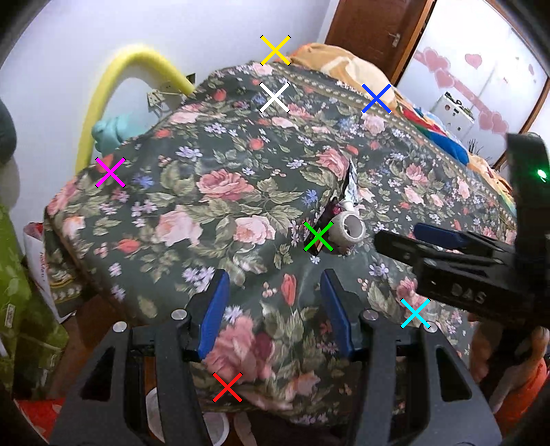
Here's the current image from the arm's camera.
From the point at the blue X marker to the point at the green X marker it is 0.453 meters.
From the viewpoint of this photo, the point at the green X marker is 0.216 meters away.
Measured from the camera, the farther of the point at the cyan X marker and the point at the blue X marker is the point at the blue X marker.
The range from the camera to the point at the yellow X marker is 1.330 meters.
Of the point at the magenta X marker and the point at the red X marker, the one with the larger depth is the point at the magenta X marker.
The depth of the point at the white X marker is 0.362 meters.
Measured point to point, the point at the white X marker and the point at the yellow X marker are 1.531 meters apart.
